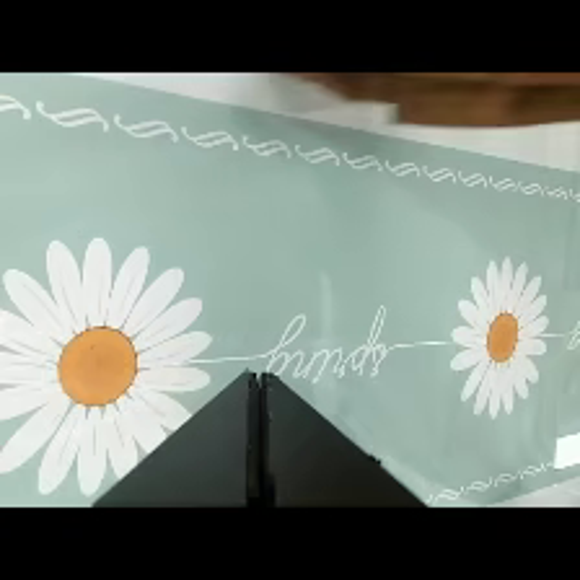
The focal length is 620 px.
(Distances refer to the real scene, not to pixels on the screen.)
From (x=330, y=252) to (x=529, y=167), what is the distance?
0.673 feet

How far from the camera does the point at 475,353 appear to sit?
17.84 inches

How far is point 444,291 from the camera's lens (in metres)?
0.428

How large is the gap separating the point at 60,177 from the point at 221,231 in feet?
0.280

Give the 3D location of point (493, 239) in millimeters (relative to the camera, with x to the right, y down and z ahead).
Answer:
(163, -44, 453)

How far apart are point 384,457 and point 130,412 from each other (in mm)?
184

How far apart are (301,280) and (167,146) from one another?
0.354 feet

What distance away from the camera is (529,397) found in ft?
1.628

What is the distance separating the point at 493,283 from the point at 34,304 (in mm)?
326

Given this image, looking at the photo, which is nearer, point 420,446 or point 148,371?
point 148,371

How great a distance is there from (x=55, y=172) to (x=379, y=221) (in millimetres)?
199

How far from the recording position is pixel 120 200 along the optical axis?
0.955 ft

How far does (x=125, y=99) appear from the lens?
28.8 centimetres

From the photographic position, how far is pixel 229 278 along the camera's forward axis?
1.078 feet

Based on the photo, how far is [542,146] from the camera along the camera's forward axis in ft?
1.570

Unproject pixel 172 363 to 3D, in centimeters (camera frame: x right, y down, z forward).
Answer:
(-4.9, 3.2, 31.3)

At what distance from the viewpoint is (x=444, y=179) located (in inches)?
16.45

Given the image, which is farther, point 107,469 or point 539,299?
point 539,299

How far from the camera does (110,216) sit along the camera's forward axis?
28.9 centimetres

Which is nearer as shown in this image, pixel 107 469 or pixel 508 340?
pixel 107 469

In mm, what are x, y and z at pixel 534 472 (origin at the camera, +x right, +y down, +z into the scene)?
(217, 141, 510)
